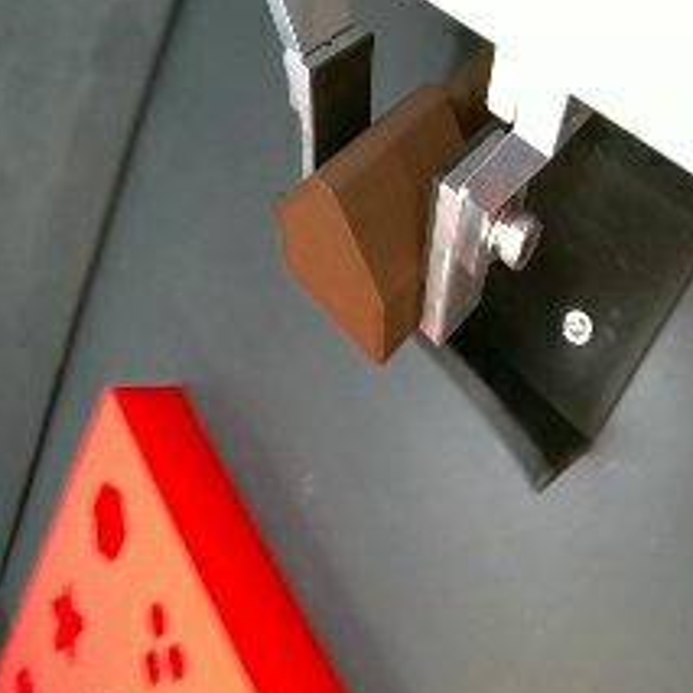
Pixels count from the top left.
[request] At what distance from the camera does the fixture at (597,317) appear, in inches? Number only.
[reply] 7.6
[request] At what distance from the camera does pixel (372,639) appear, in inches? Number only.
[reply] 9.9
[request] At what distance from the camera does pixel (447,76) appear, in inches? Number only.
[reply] 9.3
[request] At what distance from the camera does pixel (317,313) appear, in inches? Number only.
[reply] 10.9
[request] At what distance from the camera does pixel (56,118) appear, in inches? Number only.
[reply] 13.9
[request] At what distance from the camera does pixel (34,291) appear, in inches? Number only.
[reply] 15.4
